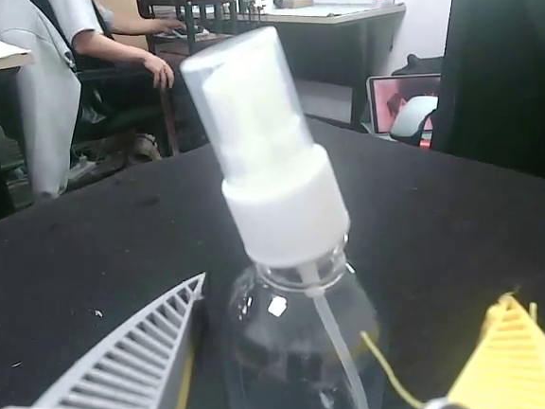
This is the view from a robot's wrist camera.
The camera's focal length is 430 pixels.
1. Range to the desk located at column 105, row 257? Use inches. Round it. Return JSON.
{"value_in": 10}
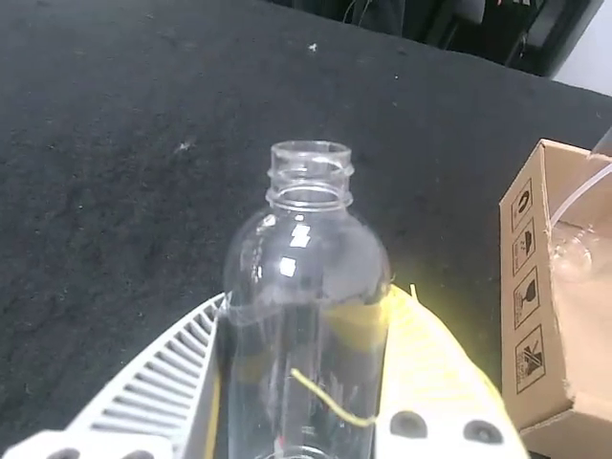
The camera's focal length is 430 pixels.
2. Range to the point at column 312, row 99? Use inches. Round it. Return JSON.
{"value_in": 13}
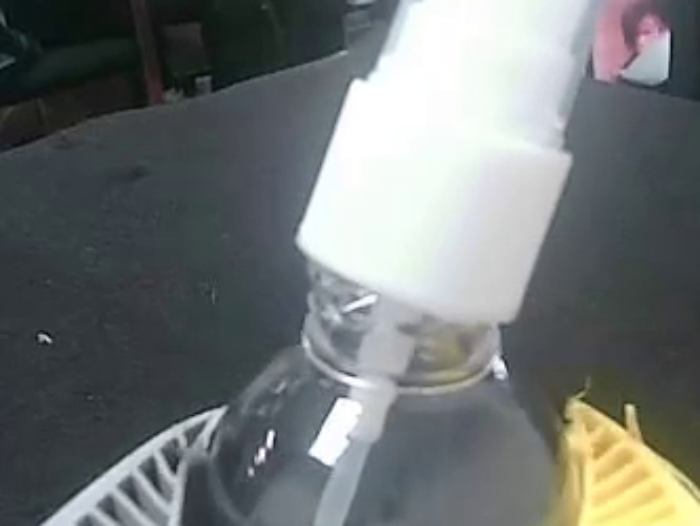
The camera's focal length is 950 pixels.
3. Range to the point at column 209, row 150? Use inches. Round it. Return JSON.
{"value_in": 16}
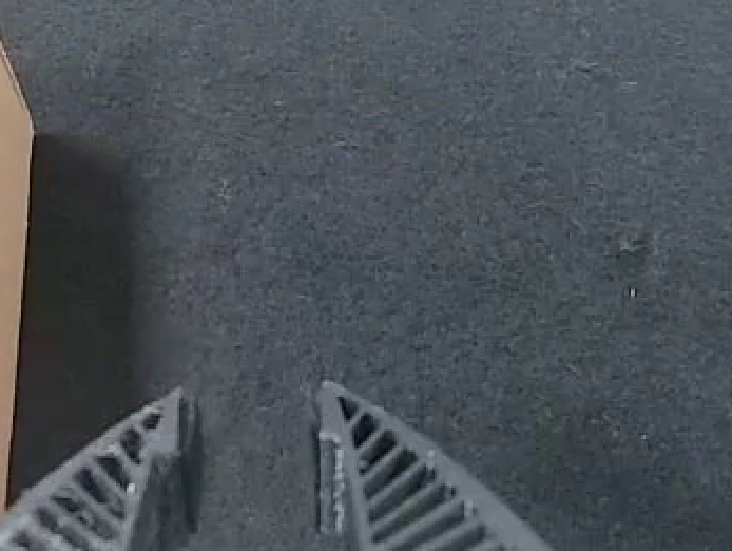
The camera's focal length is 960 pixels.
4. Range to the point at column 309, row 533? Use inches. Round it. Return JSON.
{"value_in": 8}
